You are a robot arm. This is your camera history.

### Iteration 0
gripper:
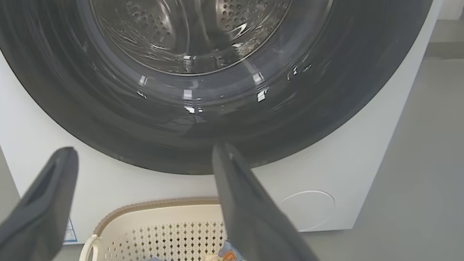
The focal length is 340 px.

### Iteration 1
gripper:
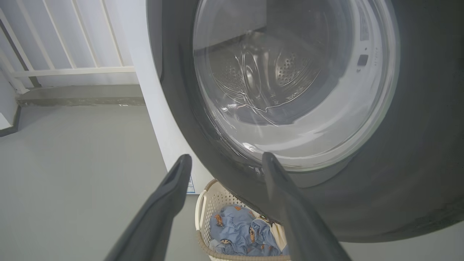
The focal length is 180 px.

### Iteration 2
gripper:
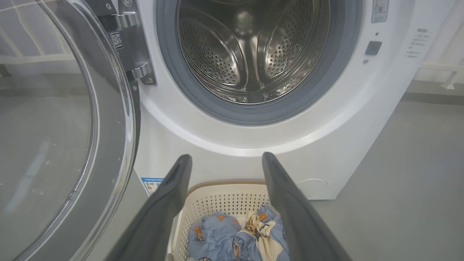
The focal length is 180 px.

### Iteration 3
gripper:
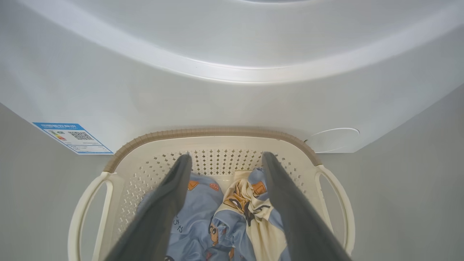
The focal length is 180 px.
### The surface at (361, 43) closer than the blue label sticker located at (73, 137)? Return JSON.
{"result": true}

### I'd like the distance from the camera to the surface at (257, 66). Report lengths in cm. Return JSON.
{"result_cm": 19.1}

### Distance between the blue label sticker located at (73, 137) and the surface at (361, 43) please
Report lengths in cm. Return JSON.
{"result_cm": 39.8}

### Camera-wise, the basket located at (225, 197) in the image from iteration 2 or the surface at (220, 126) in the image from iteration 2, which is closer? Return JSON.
{"result": "surface at (220, 126) in the image from iteration 2"}

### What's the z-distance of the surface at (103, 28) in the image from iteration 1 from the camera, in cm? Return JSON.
{"result_cm": 99.8}

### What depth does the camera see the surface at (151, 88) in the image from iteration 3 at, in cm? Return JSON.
{"result_cm": 18.9}

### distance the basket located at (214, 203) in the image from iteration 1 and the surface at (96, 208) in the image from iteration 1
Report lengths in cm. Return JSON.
{"result_cm": 41.7}

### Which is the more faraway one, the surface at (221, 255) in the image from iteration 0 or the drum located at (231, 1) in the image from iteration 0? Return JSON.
{"result": "surface at (221, 255) in the image from iteration 0"}

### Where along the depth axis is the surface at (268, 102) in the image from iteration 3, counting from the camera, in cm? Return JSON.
{"result_cm": 22.3}

